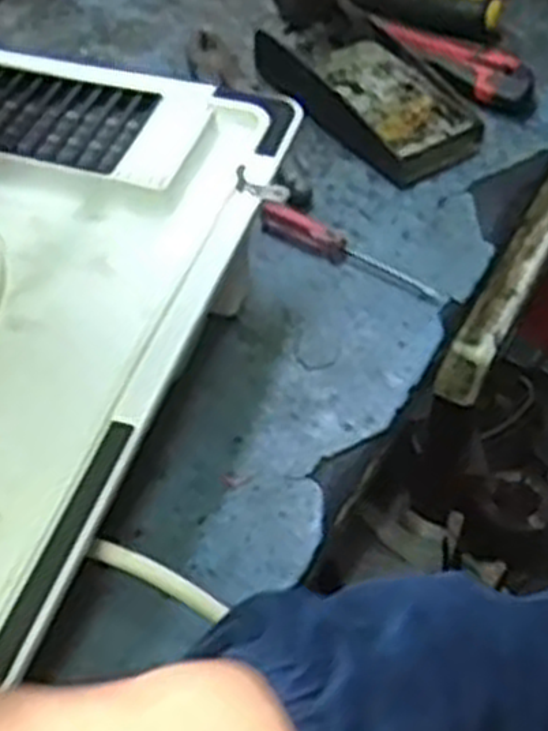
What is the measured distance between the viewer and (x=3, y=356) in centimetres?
46.4

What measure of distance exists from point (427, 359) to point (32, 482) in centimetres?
25.3

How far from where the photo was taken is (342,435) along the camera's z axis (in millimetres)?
554

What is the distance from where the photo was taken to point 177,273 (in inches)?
19.61

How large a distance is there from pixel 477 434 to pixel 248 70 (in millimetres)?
893

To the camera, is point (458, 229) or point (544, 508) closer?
point (458, 229)

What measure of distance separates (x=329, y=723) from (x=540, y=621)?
0.092 metres

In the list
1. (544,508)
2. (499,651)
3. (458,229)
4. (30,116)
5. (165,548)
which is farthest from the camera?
(544,508)

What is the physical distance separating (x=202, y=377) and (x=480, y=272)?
17.9cm

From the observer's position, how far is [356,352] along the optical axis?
0.596 meters

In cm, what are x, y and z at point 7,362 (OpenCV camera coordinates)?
(-11.6, -0.1, 46.2)

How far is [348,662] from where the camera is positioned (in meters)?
0.304

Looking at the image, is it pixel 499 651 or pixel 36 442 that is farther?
pixel 36 442

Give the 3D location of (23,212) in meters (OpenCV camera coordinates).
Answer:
(-0.123, -0.074, 0.529)

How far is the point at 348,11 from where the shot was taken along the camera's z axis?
0.765m

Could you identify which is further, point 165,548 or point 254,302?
point 254,302

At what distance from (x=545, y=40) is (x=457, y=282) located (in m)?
0.283

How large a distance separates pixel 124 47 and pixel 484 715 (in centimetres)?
61.8

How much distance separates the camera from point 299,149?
729 millimetres

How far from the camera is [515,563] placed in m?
1.415

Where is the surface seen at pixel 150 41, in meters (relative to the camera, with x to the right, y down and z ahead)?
(-0.091, -0.234, 0.806)

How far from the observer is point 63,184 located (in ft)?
1.755

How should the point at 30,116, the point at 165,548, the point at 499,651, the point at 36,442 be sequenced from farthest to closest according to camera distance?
1. the point at 30,116
2. the point at 165,548
3. the point at 36,442
4. the point at 499,651
